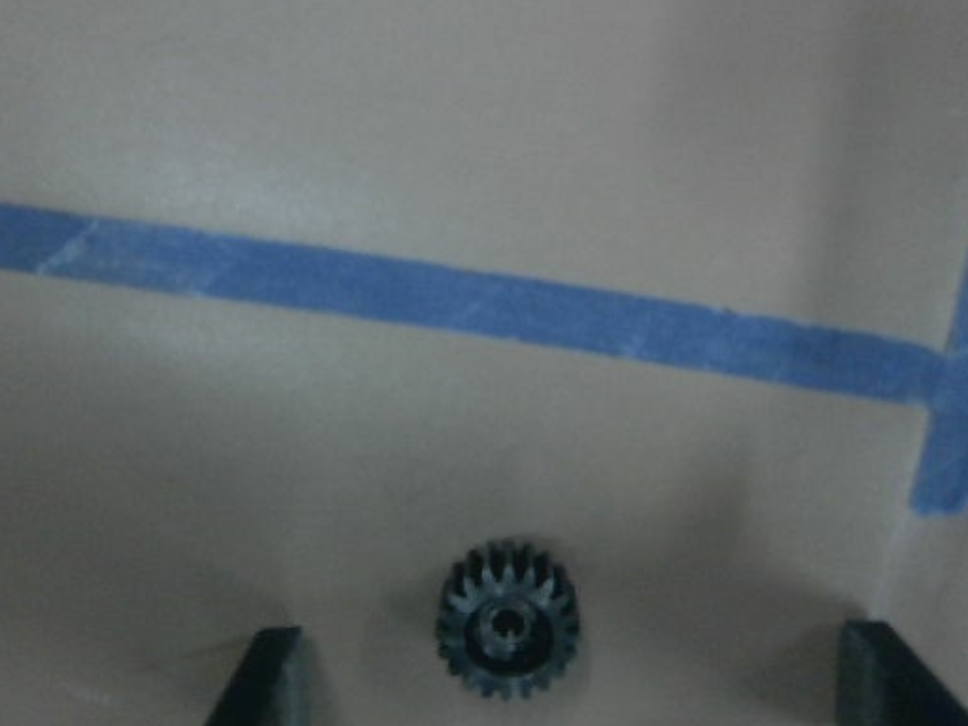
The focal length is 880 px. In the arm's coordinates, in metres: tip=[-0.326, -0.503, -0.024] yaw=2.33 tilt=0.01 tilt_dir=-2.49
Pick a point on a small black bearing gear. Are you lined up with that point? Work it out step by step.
Small black bearing gear: pixel (511, 622)
Where the gripper would land: (566, 643)
Gap right in the image ≈ -0.010 m
Gap up in the image ≈ 0.012 m
Image right, in the arm's axes = (cos(yaw), sin(yaw)) = (cos(2.33), sin(2.33)) = (-0.688, 0.725)
Image up, in the arm's axes = (-sin(yaw), cos(yaw)) = (-0.725, -0.688)
Move = gap right * image right + gap up * image up = -0.010 * (-0.688, 0.725) + 0.012 * (-0.725, -0.688) = (-0.002, -0.016) m
Target = tip + move = (-0.326, -0.503) + (-0.002, -0.016) = (-0.328, -0.519) m
Distance to move = sqrt((-0.002)^2 + (-0.016)^2) = 0.016 m
Lined up (within 0.02 m)? 0.016 < 0.02, so yes
